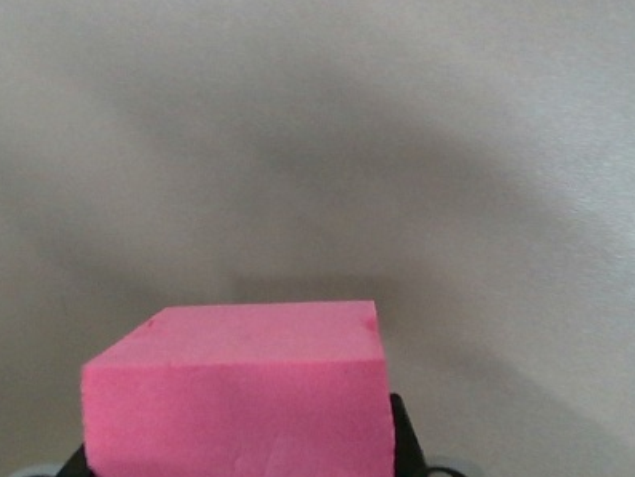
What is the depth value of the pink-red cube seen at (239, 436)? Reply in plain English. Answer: About 11.5 centimetres.
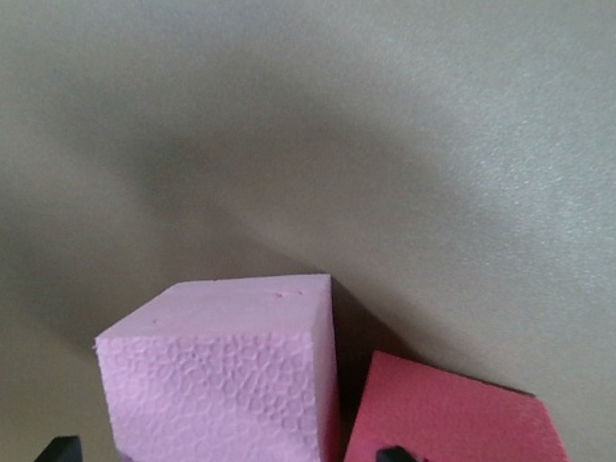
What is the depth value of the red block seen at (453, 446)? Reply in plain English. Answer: About 13.9 centimetres.
